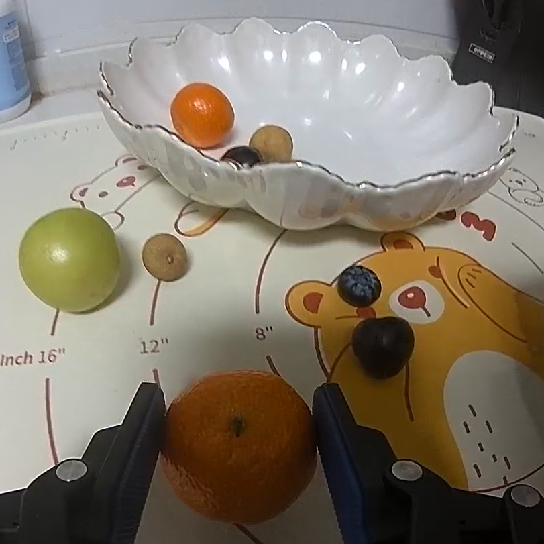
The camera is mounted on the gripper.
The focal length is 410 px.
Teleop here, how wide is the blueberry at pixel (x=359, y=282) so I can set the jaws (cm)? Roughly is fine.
2 cm

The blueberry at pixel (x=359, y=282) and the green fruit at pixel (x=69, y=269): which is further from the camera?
the blueberry

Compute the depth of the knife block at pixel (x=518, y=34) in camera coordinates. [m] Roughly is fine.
0.31 m

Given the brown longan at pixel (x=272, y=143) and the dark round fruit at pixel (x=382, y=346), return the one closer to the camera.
the dark round fruit

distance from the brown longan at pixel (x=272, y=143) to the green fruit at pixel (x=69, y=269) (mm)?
151 mm

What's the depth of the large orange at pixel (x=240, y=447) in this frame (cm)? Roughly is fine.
10 cm

